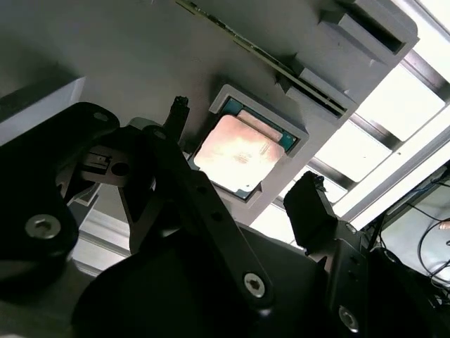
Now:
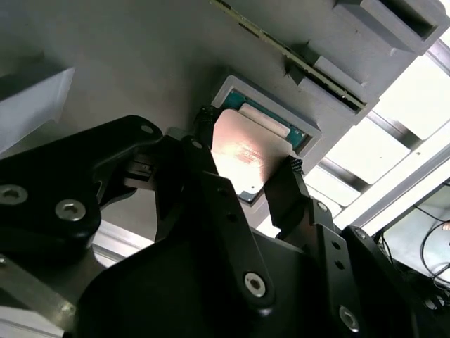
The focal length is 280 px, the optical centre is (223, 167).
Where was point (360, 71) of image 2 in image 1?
[342, 80]
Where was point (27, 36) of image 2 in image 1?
[44, 50]
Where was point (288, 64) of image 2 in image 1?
[278, 74]
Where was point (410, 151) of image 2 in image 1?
[392, 151]
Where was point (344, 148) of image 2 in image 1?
[331, 149]
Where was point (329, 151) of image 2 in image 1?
[317, 151]
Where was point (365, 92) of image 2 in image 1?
[346, 99]
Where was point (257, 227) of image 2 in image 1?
[251, 224]
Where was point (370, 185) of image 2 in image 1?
[356, 183]
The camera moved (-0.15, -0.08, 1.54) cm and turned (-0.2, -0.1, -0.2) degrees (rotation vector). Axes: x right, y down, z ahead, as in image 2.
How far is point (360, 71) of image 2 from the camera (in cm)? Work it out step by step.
In image 1: (342, 80)
Lens distortion: small
With the camera's turn undone = (342, 80) rotated by (0.2, 0.1, 0.2) degrees = (343, 79)
Disparity in x = 343 - 360 = -17 px
Pixels from centre = 343 - 223 = 120 px
Depth = (focal length * move right - pixels from centre * move ahead) / disparity = (280 * (-0.15) - 120 * 1.54) / (-17) = (-42 - 184.8) / (-17) = -226.8 / (-17) = 13.3 cm
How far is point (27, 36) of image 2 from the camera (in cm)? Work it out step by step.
In image 1: (44, 50)
Lens distortion: small
With the camera's turn undone = (44, 50) rotated by (0.2, 0.1, 0.2) degrees = (45, 48)
Disparity in x = 45 - 27 = 18 px
Pixels from centre = 45 - 223 = -178 px
Depth = (focal length * move right - pixels from centre * move ahead) / disparity = (280 * (-0.15) - (-178) * 1.54) / 18 = (-42 - (-274.12)) / 18 = 232.12 / 18 = 12.9 cm
